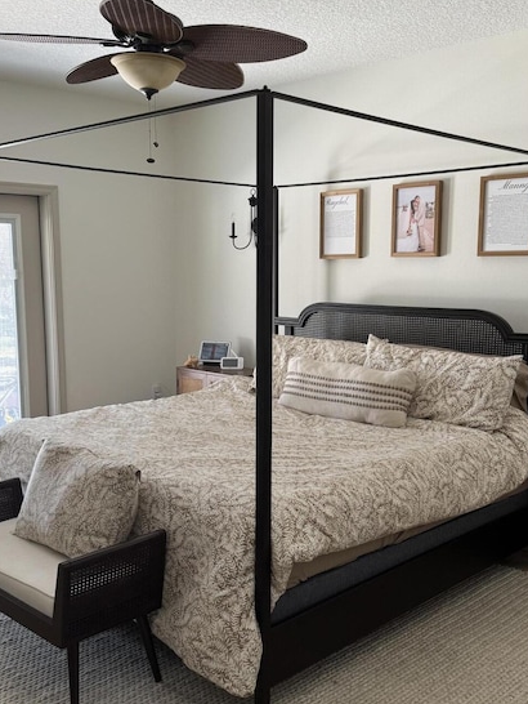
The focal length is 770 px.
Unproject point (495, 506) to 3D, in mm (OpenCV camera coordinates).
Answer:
(1102, 733, 3643)

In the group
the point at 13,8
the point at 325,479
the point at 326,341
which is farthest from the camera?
the point at 326,341

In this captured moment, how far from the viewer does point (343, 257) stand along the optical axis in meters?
5.09

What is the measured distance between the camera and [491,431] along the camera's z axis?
3.75 meters

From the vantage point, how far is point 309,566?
2638mm

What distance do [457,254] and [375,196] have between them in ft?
2.32

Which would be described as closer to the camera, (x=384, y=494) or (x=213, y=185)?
(x=384, y=494)

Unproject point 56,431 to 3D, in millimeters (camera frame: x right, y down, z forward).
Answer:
(-987, 377, 3669)

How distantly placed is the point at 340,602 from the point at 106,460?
1.01 m

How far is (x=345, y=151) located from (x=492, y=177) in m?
1.12

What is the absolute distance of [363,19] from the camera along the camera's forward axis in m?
3.92

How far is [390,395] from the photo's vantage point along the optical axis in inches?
156

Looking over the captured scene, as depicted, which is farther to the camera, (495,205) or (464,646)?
(495,205)

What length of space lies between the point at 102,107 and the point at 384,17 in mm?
2574

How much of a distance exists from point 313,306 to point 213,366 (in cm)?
97

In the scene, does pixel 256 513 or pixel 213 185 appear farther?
pixel 213 185

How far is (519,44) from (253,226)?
7.18 feet

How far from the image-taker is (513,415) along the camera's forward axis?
3852mm

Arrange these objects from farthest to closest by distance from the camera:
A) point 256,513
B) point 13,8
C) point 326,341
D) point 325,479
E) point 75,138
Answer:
1. point 75,138
2. point 326,341
3. point 13,8
4. point 325,479
5. point 256,513

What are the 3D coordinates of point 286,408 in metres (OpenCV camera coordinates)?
(0.13, 0.31, 4.30)

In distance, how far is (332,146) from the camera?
5.15 m

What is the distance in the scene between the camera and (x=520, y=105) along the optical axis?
423 cm

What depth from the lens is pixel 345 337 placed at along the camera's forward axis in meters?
4.95
